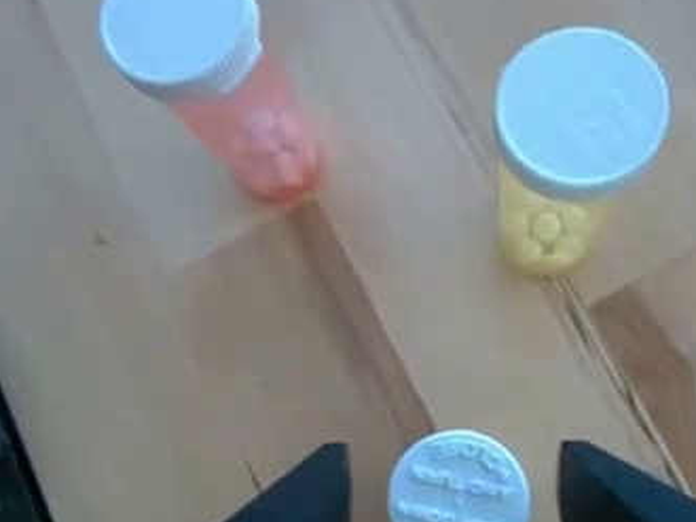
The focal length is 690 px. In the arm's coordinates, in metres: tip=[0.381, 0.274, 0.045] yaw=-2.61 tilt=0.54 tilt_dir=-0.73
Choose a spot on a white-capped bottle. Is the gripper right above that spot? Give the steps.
White-capped bottle: at (455, 497)
Where the gripper would land: (466, 468)
Error right in the image ≈ -0.002 m
Error up in the image ≈ -0.005 m
Image right, in the arm's axes = (cos(yaw), sin(yaw)) = (cos(-2.61), sin(-2.61)) = (-0.862, -0.507)
Image up, in the arm's axes = (-sin(yaw), cos(yaw)) = (0.507, -0.862)
Move = error right * image right + error up * image up = -0.002 * (-0.862, -0.507) + (-0.005) * (0.507, -0.862) = (-0.001, 0.005) m
New position = tip + move = (0.381, 0.274) + (-0.001, 0.005) = (0.380, 0.279) m
Length of the move = sqrt((-0.001)^2 + 0.005^2) = 0.005 m
Lined up (within 0.02 m)? 0.005 < 0.02, so yes
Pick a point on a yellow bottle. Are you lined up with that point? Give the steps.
Yellow bottle: at (570, 144)
Where the gripper would land: (466, 468)
Error right in the image ≈ 0.017 m
Error up in the image ≈ 0.048 m
Image right, in the arm's axes = (cos(yaw), sin(yaw)) = (cos(-2.61), sin(-2.61)) = (-0.862, -0.507)
Image up, in the arm's axes = (-sin(yaw), cos(yaw)) = (0.507, -0.862)
Move = error right * image right + error up * image up = 0.017 * (-0.862, -0.507) + 0.048 * (0.507, -0.862) = (0.010, -0.050) m
New position = tip + move = (0.381, 0.274) + (0.010, -0.050) = (0.391, 0.224) m
Length of the move = sqrt(0.010^2 + (-0.050)^2) = 0.051 m
Lined up (within 0.02 m)? 0.051 >= 0.02, so no
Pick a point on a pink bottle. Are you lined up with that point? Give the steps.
Pink bottle: at (214, 81)
Where the gripper would land: (466, 468)
Error right in the image ≈ -0.042 m
Error up in the image ≈ 0.064 m
Image right, in the arm's axes = (cos(yaw), sin(yaw)) = (cos(-2.61), sin(-2.61)) = (-0.862, -0.507)
Image up, in the arm's axes = (-sin(yaw), cos(yaw)) = (0.507, -0.862)
Move = error right * image right + error up * image up = -0.042 * (-0.862, -0.507) + 0.064 * (0.507, -0.862) = (0.069, -0.034) m
New position = tip + move = (0.381, 0.274) + (0.069, -0.034) = (0.450, 0.240) m
Length of the move = sqrt(0.069^2 + (-0.034)^2) = 0.077 m
Lined up (within 0.02 m)? 0.077 >= 0.02, so no
